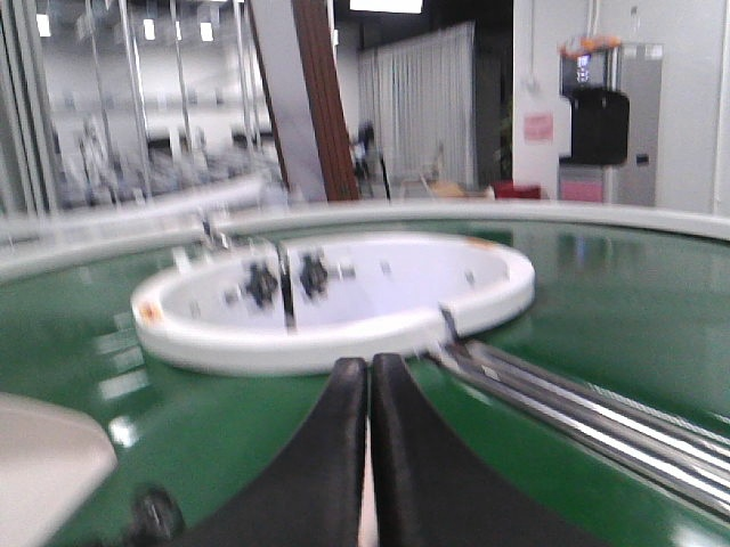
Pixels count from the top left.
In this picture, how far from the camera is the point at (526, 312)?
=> 0.826 metres
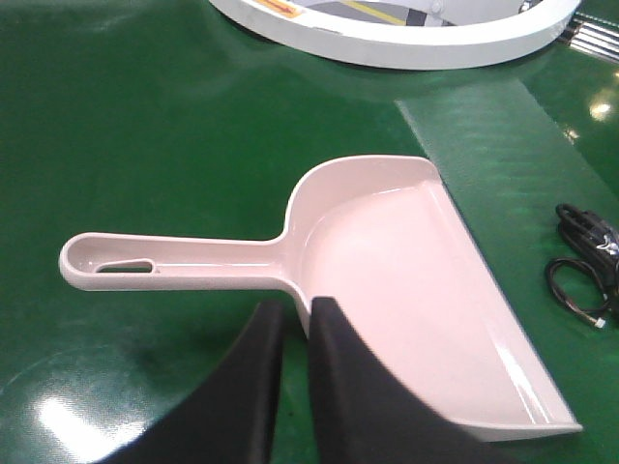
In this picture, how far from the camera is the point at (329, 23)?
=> 0.548 metres
